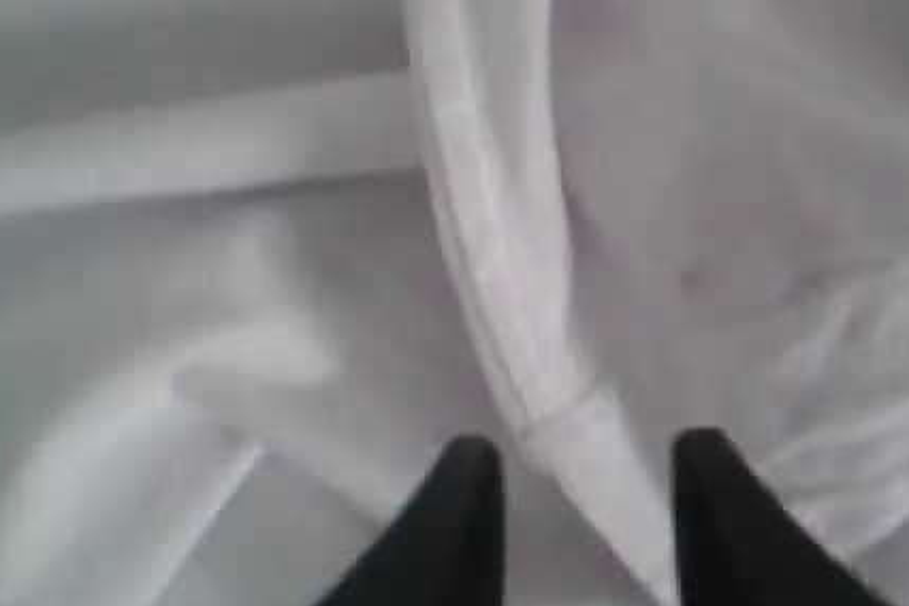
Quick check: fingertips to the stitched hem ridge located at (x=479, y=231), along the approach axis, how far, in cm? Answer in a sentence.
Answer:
Along the tool axis, the stitched hem ridge located at (x=479, y=231) sits beyond the tool tip by 9.8 cm.
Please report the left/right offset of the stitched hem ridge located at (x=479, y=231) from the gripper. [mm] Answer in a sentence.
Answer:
The side offset from the fingertips to the stitched hem ridge located at (x=479, y=231) works out to 21 mm left.
